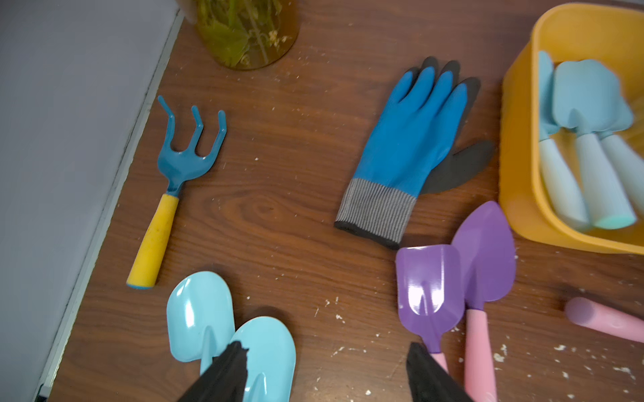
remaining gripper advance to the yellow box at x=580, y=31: 25.9 cm
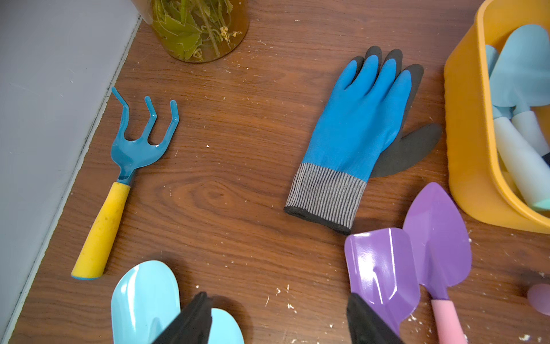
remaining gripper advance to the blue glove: 17.8 cm
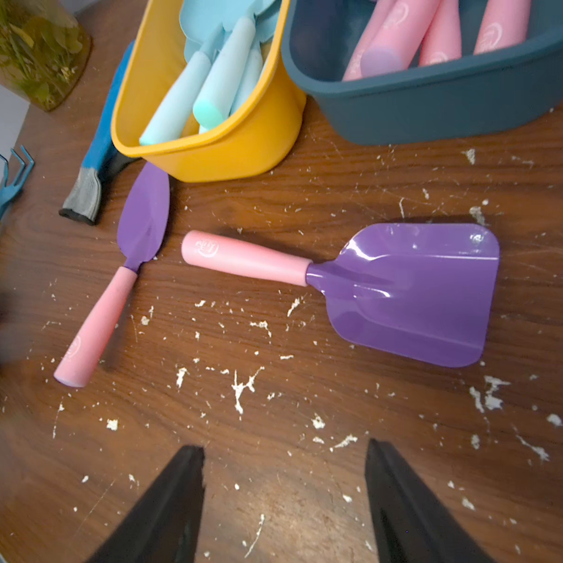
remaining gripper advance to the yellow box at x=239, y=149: 17.9 cm
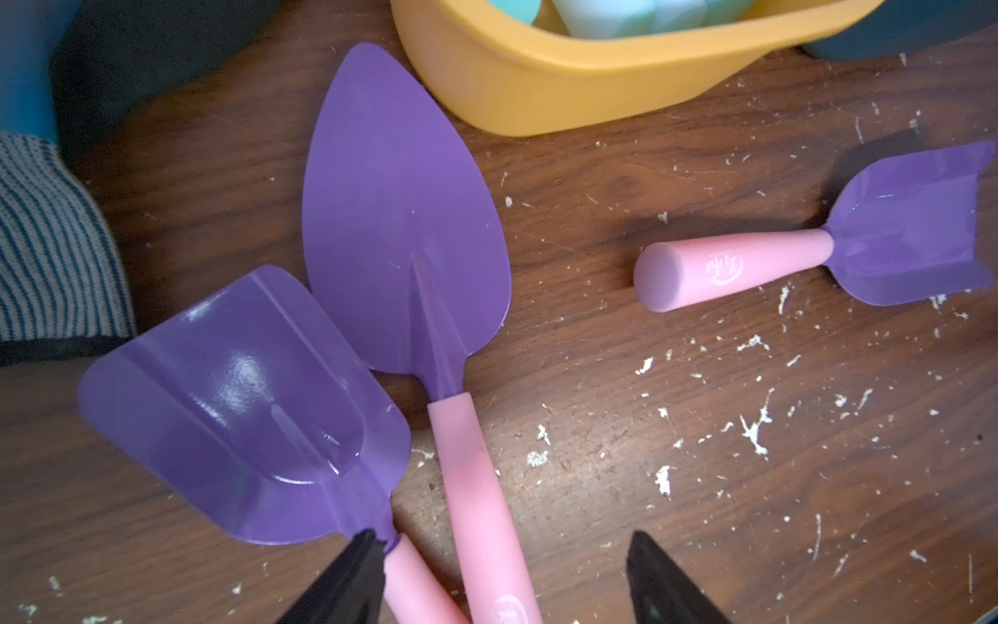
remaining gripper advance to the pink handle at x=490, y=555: 1.5 cm
